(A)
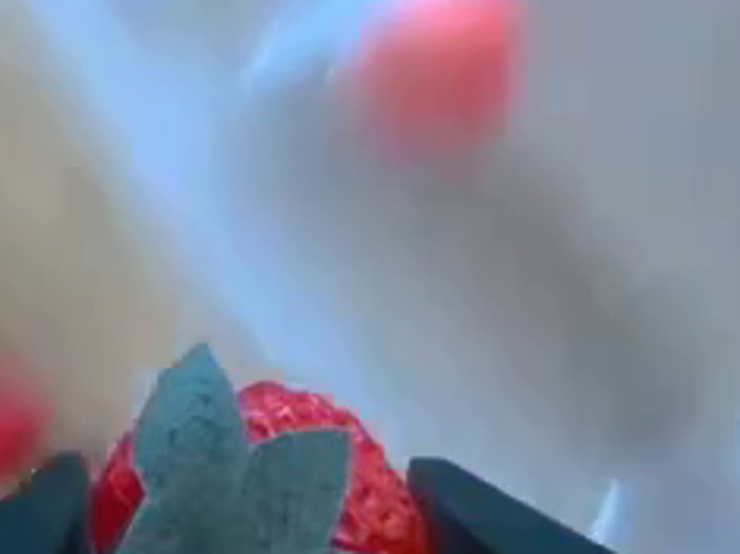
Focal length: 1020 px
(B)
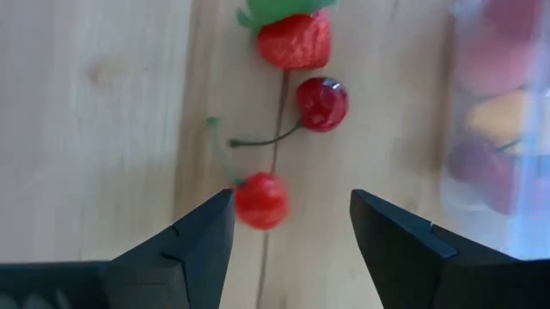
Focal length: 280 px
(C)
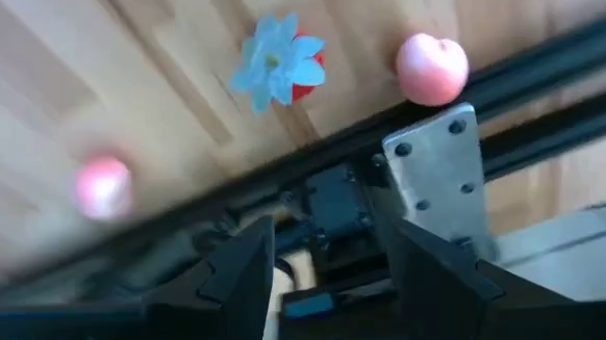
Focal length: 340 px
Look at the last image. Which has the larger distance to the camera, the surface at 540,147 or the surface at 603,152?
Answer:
the surface at 603,152
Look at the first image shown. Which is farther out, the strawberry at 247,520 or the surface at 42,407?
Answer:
the surface at 42,407
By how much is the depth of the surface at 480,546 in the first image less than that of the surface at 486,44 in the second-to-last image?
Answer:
5.1 cm
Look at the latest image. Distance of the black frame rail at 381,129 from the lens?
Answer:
18.8 cm
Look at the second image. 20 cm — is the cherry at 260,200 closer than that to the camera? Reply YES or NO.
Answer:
YES
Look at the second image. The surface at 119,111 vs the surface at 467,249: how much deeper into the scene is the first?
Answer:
5.4 cm
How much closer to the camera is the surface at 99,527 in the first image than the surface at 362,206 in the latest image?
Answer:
6.3 cm
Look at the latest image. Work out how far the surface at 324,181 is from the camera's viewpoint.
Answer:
16.8 cm
